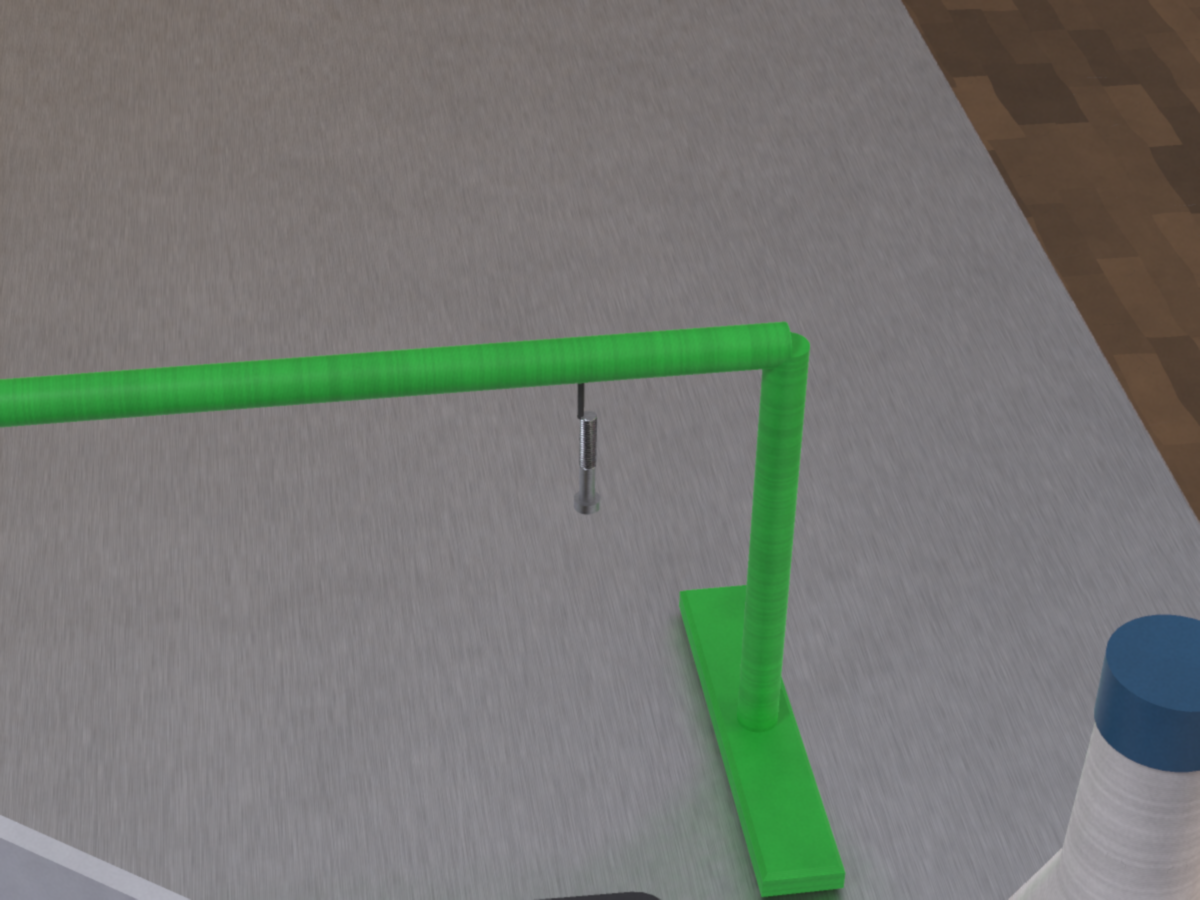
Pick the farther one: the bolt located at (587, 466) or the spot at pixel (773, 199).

the spot at pixel (773, 199)

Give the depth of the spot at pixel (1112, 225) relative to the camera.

2.973 m

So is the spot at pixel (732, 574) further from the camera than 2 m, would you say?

no

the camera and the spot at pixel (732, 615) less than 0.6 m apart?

no

